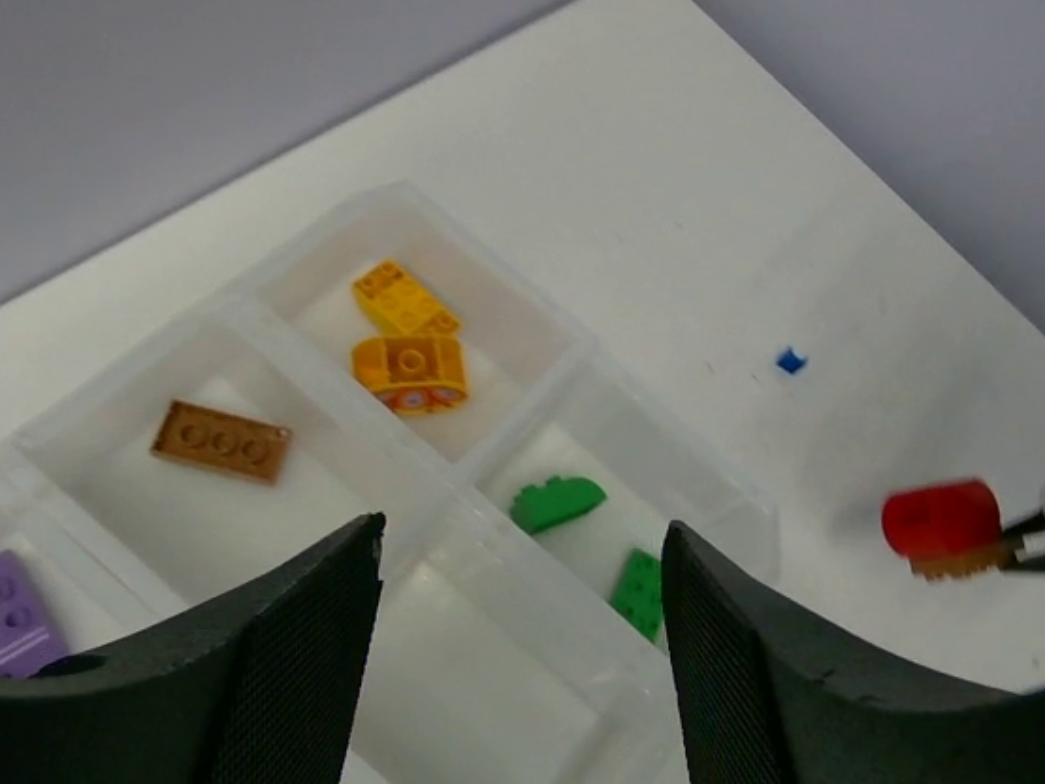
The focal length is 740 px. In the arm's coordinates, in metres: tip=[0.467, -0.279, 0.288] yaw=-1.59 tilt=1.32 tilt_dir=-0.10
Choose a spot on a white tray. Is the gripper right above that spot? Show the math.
White tray: pixel (514, 730)
Going straight down, the gripper lands at: (392, 680)
Offset right in the image: about 0.067 m
Offset up in the image: about -0.023 m
Image right, in the arm's axes = (cos(yaw), sin(yaw)) = (cos(-1.59), sin(-1.59)) = (-0.019, -1.000)
Image up, in the arm's axes = (-sin(yaw), cos(yaw)) = (1.000, -0.019)
Move = offset right * image right + offset up * image up = 0.067 * (-0.019, -1.000) + (-0.023) * (1.000, -0.019) = (-0.024, -0.067) m
Goal = tip + move = (0.467, -0.279) + (-0.024, -0.067) = (0.443, -0.346) m
Distance to move = sqrt((-0.024)^2 + (-0.067)^2) = 0.071 m
Lined up (within 0.02 m)? 0.071 >= 0.02, so no
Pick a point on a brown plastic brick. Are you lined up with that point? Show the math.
Brown plastic brick: pixel (200, 438)
Going straight down, the gripper lands at: (392, 680)
Offset right in the image: about -0.113 m
Offset up in the image: about 0.115 m
Image right, in the arm's axes = (cos(yaw), sin(yaw)) = (cos(-1.59), sin(-1.59)) = (-0.019, -1.000)
Image up, in the arm's axes = (-sin(yaw), cos(yaw)) = (1.000, -0.019)
Move = offset right * image right + offset up * image up = -0.113 * (-0.019, -1.000) + 0.115 * (1.000, -0.019) = (0.117, 0.111) m
Goal = tip + move = (0.467, -0.279) + (0.117, 0.111) = (0.584, -0.168) m
Distance to move = sqrt(0.117^2 + 0.111^2) = 0.161 m
Lined up (within 0.02 m)? 0.161 >= 0.02, so no
